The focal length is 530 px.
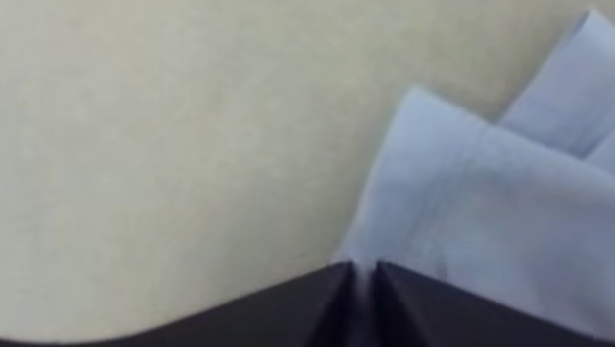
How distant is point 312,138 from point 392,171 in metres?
0.022

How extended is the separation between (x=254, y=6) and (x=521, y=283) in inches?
3.99

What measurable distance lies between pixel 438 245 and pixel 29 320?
117mm

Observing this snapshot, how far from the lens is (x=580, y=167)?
0.393 ft

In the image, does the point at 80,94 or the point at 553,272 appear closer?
the point at 553,272

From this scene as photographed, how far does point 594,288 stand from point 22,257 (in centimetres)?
15.8

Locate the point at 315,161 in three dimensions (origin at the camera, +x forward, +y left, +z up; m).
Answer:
(0.132, -0.002, 0.003)

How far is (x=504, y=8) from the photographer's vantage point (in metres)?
0.132

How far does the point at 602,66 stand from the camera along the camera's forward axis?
0.398 ft

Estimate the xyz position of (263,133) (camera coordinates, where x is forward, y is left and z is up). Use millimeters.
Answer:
(134, 11, 10)

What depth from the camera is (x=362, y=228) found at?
0.128 m

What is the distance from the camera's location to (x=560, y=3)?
13.0 centimetres

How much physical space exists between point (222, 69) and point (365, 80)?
0.126ft

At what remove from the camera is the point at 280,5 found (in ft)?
0.454

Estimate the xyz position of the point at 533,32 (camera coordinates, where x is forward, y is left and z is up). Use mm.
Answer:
(130, -61, 38)

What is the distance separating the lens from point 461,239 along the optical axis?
0.408 feet

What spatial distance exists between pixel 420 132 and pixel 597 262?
57 millimetres

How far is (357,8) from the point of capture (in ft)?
0.446

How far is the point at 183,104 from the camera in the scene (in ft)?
0.451
